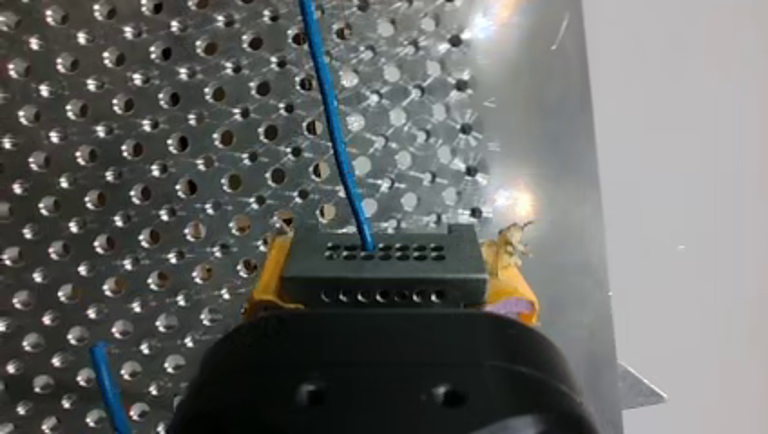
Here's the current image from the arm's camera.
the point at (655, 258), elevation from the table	0.00 m.
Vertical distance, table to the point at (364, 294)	0.15 m.
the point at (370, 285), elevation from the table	0.15 m.
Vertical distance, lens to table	0.25 m.
